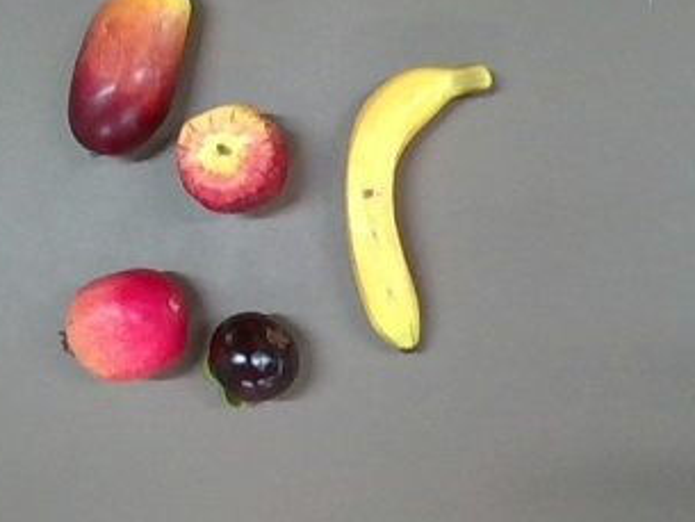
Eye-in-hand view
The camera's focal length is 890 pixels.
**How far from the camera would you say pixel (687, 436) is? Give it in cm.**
57.8

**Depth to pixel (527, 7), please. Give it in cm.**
60.1

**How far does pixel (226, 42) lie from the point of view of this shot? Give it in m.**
0.629

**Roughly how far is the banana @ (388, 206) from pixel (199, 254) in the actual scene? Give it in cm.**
14.4

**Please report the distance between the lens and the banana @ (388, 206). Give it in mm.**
575

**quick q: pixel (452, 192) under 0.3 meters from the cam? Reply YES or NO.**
NO

